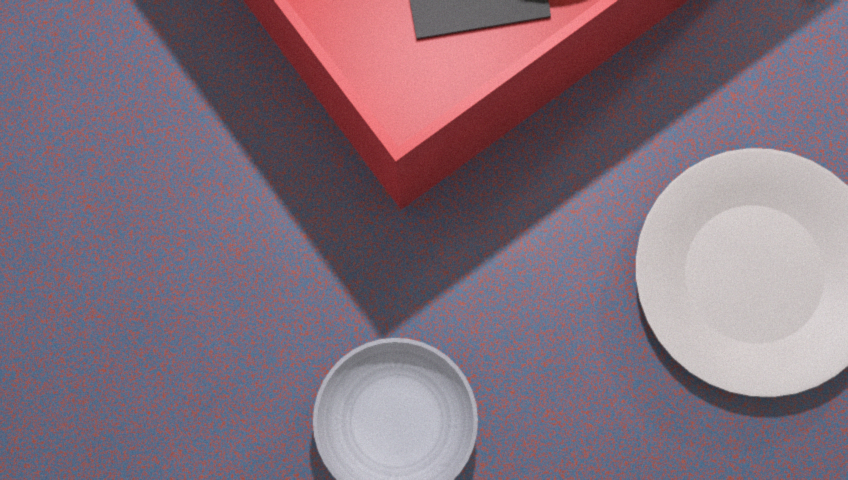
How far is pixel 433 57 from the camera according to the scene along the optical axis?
3.252 feet

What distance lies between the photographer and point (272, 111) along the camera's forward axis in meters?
0.99

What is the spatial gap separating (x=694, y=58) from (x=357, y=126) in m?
0.29

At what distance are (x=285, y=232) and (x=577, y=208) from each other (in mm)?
220

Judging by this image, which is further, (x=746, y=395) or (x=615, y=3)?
(x=746, y=395)

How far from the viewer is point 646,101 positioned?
0.99 m

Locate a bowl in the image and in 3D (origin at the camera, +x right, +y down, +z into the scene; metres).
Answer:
(395,414), at (-0.021, 0.127, 0.948)

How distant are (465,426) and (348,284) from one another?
0.14 meters

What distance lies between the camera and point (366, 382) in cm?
94.9

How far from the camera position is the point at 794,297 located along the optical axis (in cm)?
96.1

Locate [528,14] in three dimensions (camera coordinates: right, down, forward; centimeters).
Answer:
(8.0, -17.2, 99.0)

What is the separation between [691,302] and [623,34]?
0.20 metres

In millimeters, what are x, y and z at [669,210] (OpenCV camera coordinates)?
(181, -22, 958)

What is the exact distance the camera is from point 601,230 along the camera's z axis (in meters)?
0.97

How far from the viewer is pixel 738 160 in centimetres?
96.1

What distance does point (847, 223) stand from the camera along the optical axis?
0.96 meters
